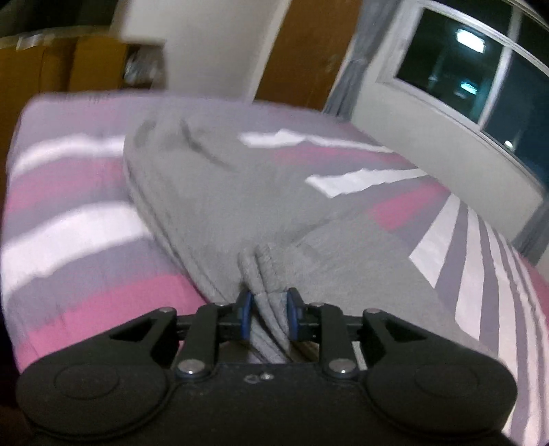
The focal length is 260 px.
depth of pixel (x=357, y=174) The camera is 53.9 cm from pixel (x=357, y=174).
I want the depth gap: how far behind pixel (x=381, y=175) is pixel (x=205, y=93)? Something like 145.3 cm.
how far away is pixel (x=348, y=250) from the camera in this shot Around 25.2 cm.
